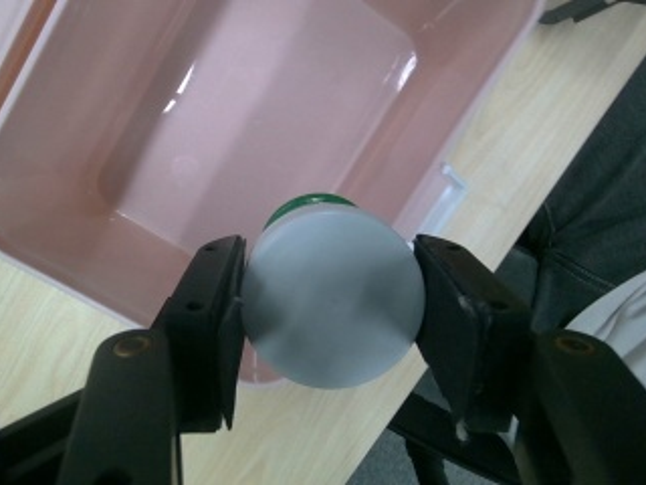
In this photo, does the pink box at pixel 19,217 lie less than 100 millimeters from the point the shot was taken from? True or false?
False.
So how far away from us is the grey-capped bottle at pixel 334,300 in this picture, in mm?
Approximately 93 millimeters.
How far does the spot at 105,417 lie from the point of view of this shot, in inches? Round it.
Approximately 2 inches.
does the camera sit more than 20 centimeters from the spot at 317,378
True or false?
False.
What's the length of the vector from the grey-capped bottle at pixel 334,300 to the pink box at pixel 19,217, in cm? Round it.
Approximately 17 centimeters.
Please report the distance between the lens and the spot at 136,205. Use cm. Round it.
Approximately 29 centimeters.
